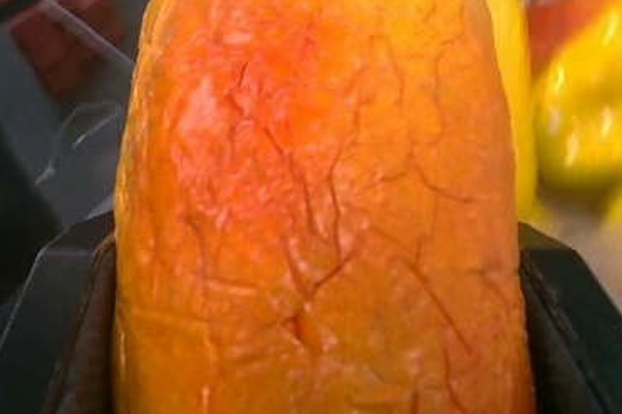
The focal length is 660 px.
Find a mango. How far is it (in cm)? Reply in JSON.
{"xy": [327, 237], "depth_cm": 5.9}
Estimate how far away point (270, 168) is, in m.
0.062
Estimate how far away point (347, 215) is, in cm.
6.0
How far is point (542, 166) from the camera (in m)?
0.223
